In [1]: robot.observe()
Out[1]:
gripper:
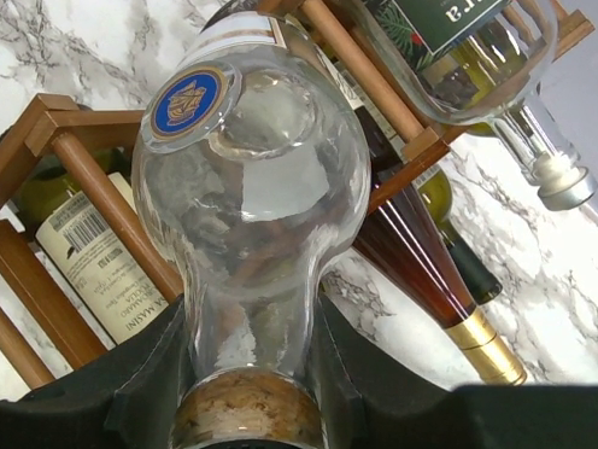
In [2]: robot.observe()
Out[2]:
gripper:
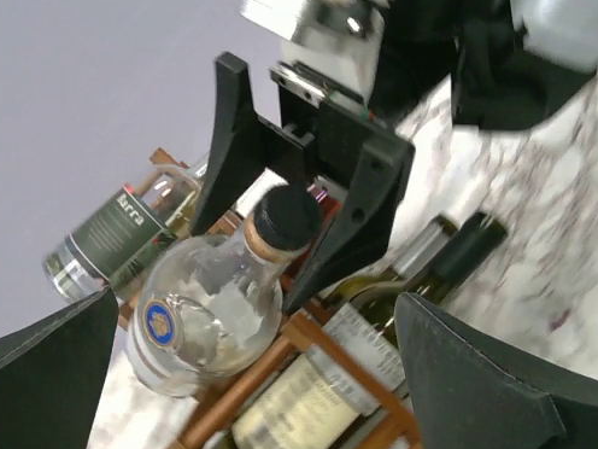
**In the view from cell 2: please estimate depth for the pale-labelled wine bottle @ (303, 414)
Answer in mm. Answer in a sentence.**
Seen from the camera, the pale-labelled wine bottle @ (303, 414) lies at a depth of 313 millimeters.

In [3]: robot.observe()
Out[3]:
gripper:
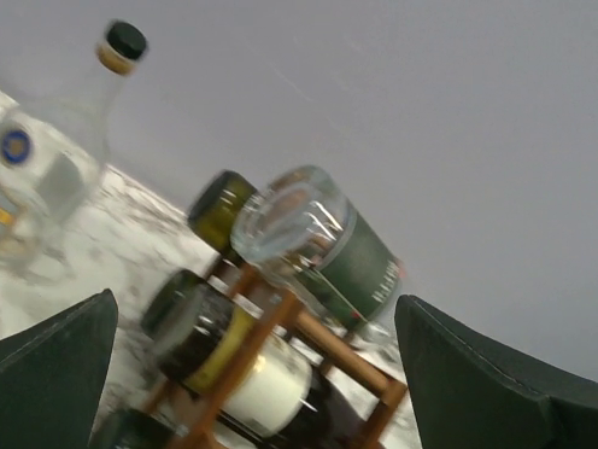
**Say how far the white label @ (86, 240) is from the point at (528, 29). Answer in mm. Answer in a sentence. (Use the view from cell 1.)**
Taking depth into account, the white label @ (86, 240) and the point at (528, 29) are 270 millimeters apart.

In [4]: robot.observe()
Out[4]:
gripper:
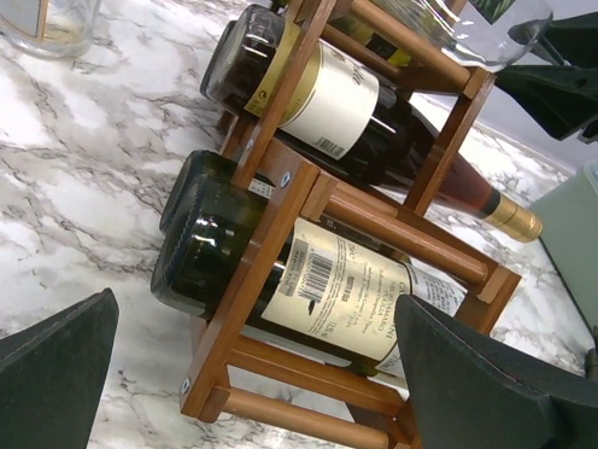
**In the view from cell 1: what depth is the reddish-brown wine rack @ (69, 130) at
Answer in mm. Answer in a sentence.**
The camera sees the reddish-brown wine rack @ (69, 130) at a depth of 203 millimeters.

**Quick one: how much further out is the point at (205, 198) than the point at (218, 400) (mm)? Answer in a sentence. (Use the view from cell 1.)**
Along the viewing axis, the point at (205, 198) lies beyond the point at (218, 400) by 25 millimeters.

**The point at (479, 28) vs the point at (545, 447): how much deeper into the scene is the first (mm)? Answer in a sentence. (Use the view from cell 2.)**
The difference in camera distance, the point at (479, 28) minus the point at (545, 447), is 215 millimeters.

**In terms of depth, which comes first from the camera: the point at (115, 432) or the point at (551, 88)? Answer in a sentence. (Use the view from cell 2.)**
Between the point at (115, 432) and the point at (551, 88), the one that comes first in depth is the point at (551, 88).

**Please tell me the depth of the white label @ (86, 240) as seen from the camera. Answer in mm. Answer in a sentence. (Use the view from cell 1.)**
The white label @ (86, 240) appears at a camera distance of 240 millimeters.

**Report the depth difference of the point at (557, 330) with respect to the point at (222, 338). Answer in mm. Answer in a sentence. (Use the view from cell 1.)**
From the camera, the point at (557, 330) is more distant than the point at (222, 338) by 414 millimeters.

